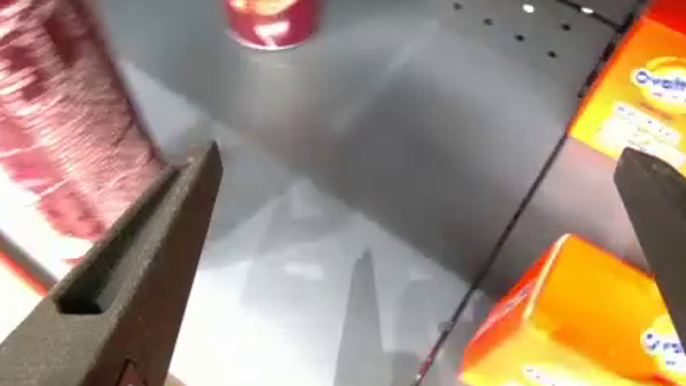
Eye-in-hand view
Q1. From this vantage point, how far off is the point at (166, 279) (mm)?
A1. 94 millimeters

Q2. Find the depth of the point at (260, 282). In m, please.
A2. 0.284 meters

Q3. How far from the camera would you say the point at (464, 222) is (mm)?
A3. 303 millimeters

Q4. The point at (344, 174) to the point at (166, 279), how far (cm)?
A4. 22.8 centimeters

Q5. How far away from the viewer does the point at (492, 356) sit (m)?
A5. 0.217 meters

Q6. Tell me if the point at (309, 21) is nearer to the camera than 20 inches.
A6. yes

